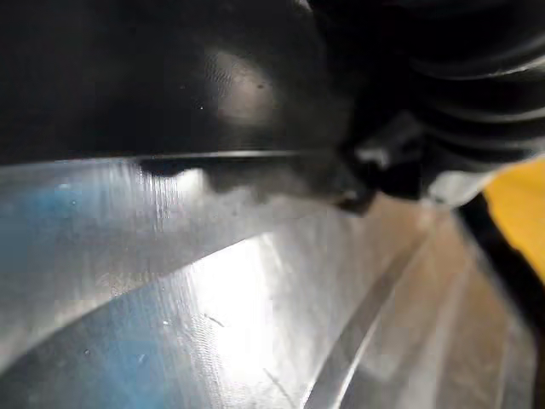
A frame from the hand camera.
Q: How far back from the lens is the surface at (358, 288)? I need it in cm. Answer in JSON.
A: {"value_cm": 13.8}
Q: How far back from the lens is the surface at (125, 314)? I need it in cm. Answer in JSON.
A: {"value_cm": 8.2}
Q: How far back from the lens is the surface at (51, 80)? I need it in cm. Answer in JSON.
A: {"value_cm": 6.9}
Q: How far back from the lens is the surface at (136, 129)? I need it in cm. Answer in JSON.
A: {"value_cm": 8.6}
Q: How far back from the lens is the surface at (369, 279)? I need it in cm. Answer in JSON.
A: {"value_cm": 14.6}
